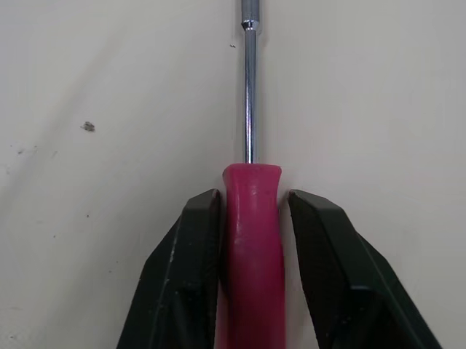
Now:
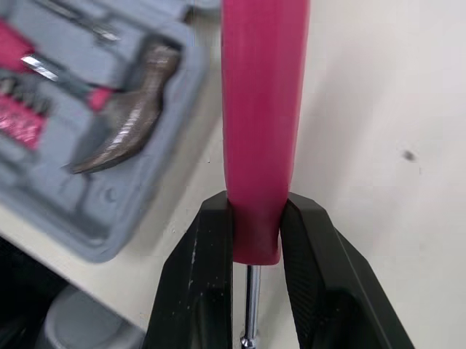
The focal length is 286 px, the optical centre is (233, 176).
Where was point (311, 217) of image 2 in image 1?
on the gripper
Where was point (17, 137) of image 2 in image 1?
out of view
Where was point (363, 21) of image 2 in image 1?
out of view
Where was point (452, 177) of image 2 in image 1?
[110, 119]
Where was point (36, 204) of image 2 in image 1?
out of view
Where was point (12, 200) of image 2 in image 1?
out of view
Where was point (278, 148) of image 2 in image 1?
moved
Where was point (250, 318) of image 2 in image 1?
moved
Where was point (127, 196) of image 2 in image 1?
out of view
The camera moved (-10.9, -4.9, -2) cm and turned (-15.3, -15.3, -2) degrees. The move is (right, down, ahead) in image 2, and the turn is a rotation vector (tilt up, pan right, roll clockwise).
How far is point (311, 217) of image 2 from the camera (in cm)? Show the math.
In image 1: it moves with the camera, so can't triangulate
Estimated depth ≈ 7.6 cm
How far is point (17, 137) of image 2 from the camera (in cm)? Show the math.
In image 1: out of view, so can't triangulate
Estimated depth ≈ 14.7 cm
